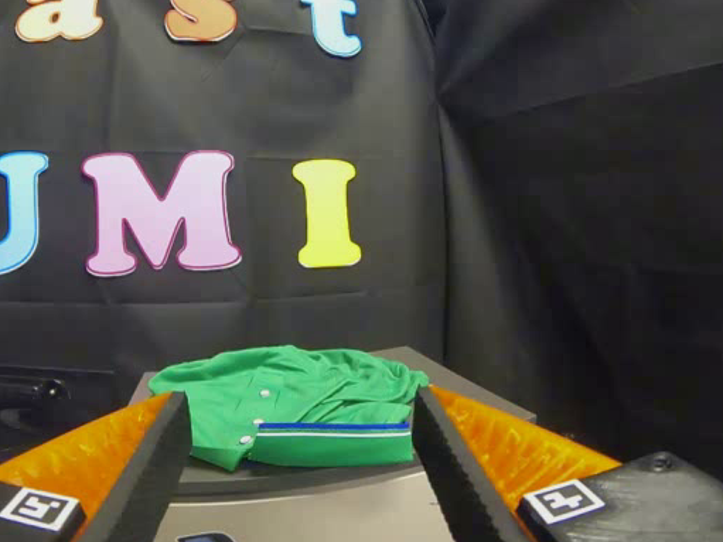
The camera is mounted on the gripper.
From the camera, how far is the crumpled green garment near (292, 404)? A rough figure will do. Maybe 39 cm.
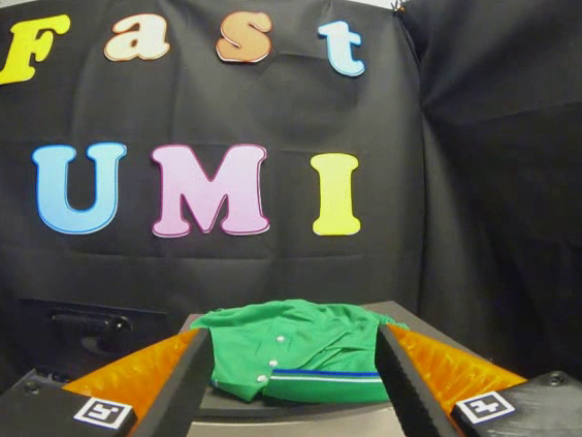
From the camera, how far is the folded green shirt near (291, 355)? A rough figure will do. Maybe 34 cm.
